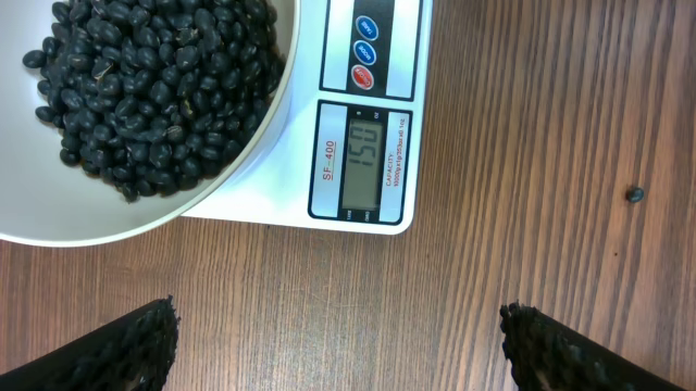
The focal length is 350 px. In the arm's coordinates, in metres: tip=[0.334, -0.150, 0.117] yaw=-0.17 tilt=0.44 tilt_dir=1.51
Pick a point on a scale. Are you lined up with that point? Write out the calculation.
Scale: pixel (332, 180)
Spot straight below the gripper: (358, 247)
Gap right in the image ≈ -0.015 m
Gap up in the image ≈ 0.041 m
Image right, in the arm's axes = (cos(yaw), sin(yaw)) = (cos(-0.17), sin(-0.17)) = (0.986, -0.169)
Image up, in the arm's axes = (-sin(yaw), cos(yaw)) = (0.169, 0.986)
Move = gap right * image right + gap up * image up = -0.015 * (0.986, -0.169) + 0.041 * (0.169, 0.986) = (-0.008, 0.043) m
New position = tip + move = (0.334, -0.150) + (-0.008, 0.043) = (0.326, -0.107) m
Length of the move = sqrt((-0.008)^2 + 0.043^2) = 0.044 m
Lined up (within 0.02 m)? 0.044 >= 0.02, so no
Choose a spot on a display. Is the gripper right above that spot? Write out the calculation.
Display: pixel (361, 180)
Spot straight below the gripper: (358, 247)
Gap right in the image ≈ 0.002 m
Gap up in the image ≈ 0.041 m
Image right, in the arm's axes = (cos(yaw), sin(yaw)) = (cos(-0.17), sin(-0.17)) = (0.986, -0.169)
Image up, in the arm's axes = (-sin(yaw), cos(yaw)) = (0.169, 0.986)
Move = gap right * image right + gap up * image up = 0.002 * (0.986, -0.169) + 0.041 * (0.169, 0.986) = (0.009, 0.040) m
New position = tip + move = (0.334, -0.150) + (0.009, 0.040) = (0.343, -0.110) m
Length of the move = sqrt(0.009^2 + 0.040^2) = 0.041 m
Lined up (within 0.02 m)? 0.041 >= 0.02, so no
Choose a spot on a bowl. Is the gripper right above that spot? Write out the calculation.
Bowl: pixel (63, 211)
Spot straight below the gripper: (358, 247)
Gap right in the image ≈ -0.124 m
Gap up in the image ≈ 0.025 m
Image right, in the arm's axes = (cos(yaw), sin(yaw)) = (cos(-0.17), sin(-0.17)) = (0.986, -0.169)
Image up, in the arm's axes = (-sin(yaw), cos(yaw)) = (0.169, 0.986)
Move = gap right * image right + gap up * image up = -0.124 * (0.986, -0.169) + 0.025 * (0.169, 0.986) = (-0.118, 0.046) m
New position = tip + move = (0.334, -0.150) + (-0.118, 0.046) = (0.216, -0.104) m
Length of the move = sqrt((-0.118)^2 + 0.046^2) = 0.127 m
Lined up (within 0.02 m)? 0.127 >= 0.02, so no
